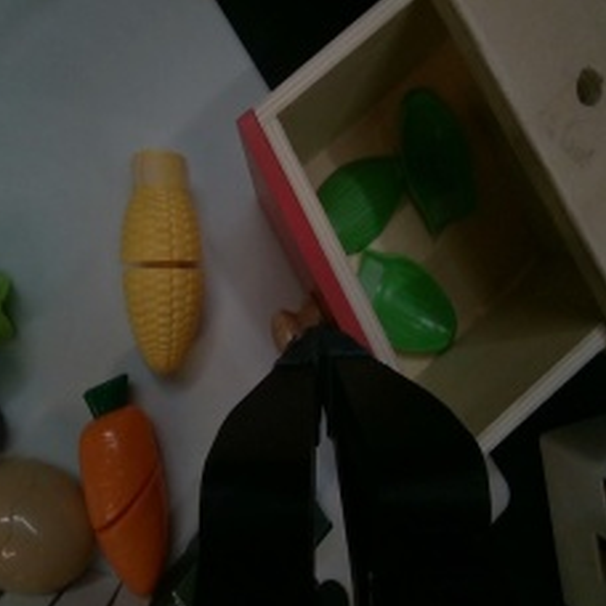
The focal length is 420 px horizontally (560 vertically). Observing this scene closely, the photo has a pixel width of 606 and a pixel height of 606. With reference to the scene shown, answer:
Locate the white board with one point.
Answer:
(65, 115)

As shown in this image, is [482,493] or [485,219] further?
[485,219]

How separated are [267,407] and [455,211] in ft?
0.555

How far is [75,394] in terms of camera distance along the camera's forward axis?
22.7cm

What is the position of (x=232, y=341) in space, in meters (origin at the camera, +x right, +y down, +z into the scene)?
(-0.039, 0.016, 0.232)

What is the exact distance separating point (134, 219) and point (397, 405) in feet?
0.502

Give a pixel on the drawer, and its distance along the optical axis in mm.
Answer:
[450,235], 228 mm

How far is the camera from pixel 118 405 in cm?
21.2

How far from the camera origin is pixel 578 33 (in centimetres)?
13.2

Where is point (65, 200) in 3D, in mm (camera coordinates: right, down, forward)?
(-132, -43, 229)

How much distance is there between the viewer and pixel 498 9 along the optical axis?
0.131 metres

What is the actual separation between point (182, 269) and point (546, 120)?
15.4 cm

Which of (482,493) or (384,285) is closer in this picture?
(482,493)

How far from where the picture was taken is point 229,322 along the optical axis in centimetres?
23.3

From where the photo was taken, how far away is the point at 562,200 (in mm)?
132

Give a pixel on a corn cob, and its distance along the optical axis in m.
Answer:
(163, 264), 0.197 m

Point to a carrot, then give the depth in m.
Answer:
(123, 485), 0.198 m

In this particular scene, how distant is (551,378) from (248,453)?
0.113m

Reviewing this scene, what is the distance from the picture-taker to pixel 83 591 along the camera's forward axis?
0.677ft

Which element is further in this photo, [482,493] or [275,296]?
[275,296]

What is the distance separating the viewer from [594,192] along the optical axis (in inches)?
5.17
